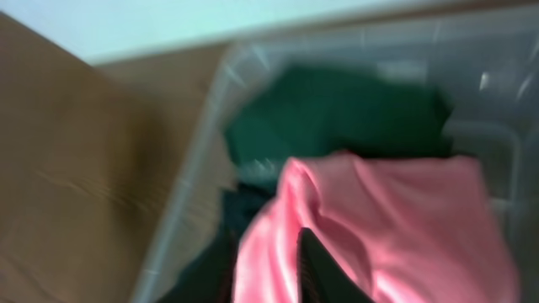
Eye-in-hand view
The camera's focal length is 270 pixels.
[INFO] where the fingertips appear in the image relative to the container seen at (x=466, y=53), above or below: Below
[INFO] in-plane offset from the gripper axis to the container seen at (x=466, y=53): Right: 14.1 cm; up: 5.4 cm
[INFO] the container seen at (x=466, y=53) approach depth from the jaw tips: 13.2 cm
